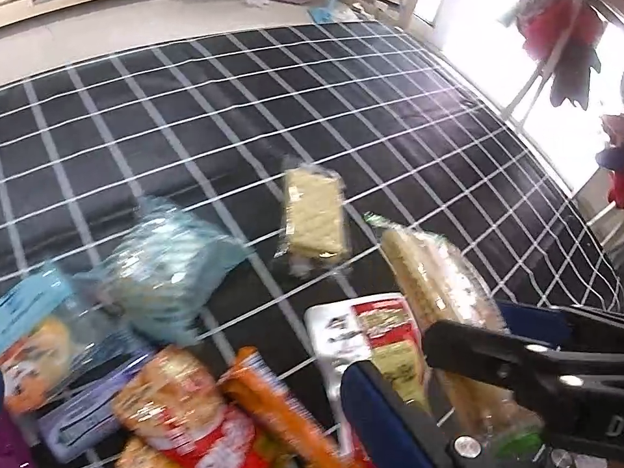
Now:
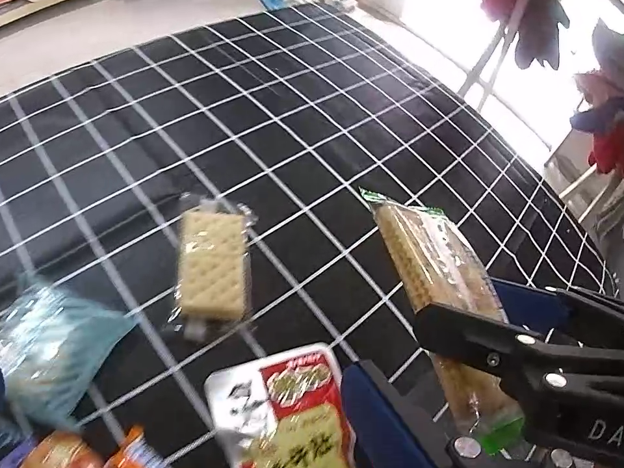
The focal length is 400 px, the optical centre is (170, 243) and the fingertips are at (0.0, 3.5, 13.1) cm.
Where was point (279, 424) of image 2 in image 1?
[371, 352]
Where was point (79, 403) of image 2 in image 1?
[190, 324]
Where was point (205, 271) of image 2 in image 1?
[309, 217]
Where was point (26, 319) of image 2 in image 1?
[156, 233]
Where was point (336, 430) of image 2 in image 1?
[416, 364]
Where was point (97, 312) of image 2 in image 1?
[221, 236]
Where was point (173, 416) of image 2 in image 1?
[278, 341]
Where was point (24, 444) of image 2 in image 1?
[139, 355]
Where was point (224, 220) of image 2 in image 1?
[320, 181]
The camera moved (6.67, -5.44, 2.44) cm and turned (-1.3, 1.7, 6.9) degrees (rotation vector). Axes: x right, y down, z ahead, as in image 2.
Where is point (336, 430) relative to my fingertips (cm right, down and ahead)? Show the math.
Match in image 1: (416, 364)
Lens distortion: too large to triangulate
Estimated depth ≈ 20.0 cm
Right of the camera ≈ 9.7 cm
Down from the camera ≈ 10.9 cm
Offset = (right, down, depth) - fingertips = (9.7, 10.9, 20.0) - (0.0, 3.5, 13.1) = (9.7, 7.4, 6.9) cm
Would closing now pinch that exact spot? no
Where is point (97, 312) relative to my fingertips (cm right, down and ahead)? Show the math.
Match in image 1: (221, 236)
Lens distortion: small
Without the rotation = (221, 236) rotated by (1.3, -1.7, -6.9) degrees = (207, 222)
Shift in x = 207 - 97 = 110 px
Pixels from centre = 207 - 170 = 37 px
Depth = (focal length · move right - pixels from centre · move ahead) / shift = (400 · 6.67 - 37 · 2.44) / 110 = (2668 - 90.28) / 110 = 2577.72 / 110 = 23.4 cm
Right of the camera = (x - centre x) · depth / focal length = (97 - 170) · 23.4 / 400 = -4.3 cm
Down from the camera = (y - centre y) · depth / focal length = (312 - 243) · 23.4 / 400 = 4.0 cm
Offset = (right, down, depth) - fingertips = (-4.3, 4.0, 23.4) - (0.0, 3.5, 13.1) = (-4.3, 0.5, 10.3) cm
Would closing now pinch that exact spot? no
